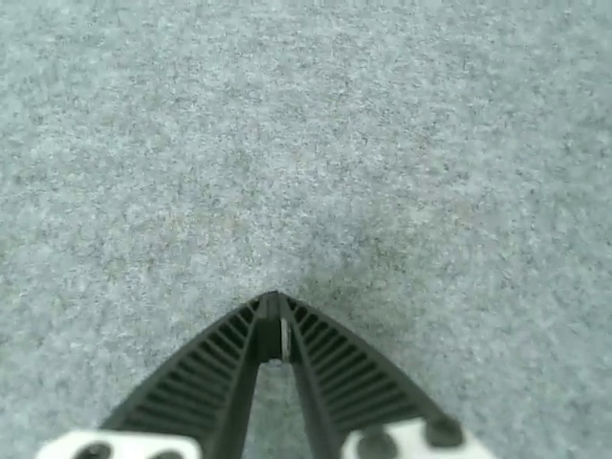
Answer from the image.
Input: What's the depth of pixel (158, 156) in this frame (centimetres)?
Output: 21.9 centimetres
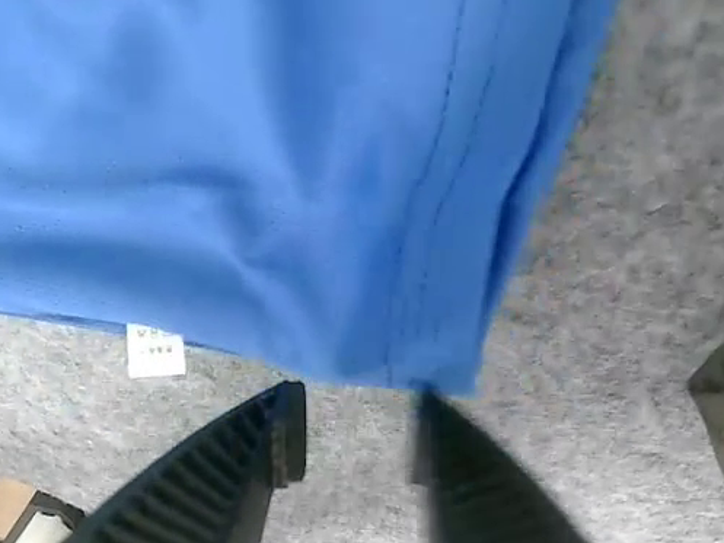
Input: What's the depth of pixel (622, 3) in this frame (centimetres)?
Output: 11.2 centimetres
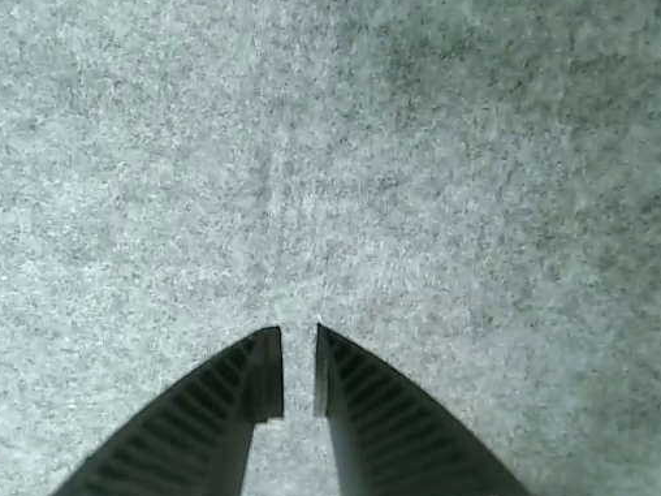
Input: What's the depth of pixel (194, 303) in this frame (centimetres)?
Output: 21.5 centimetres
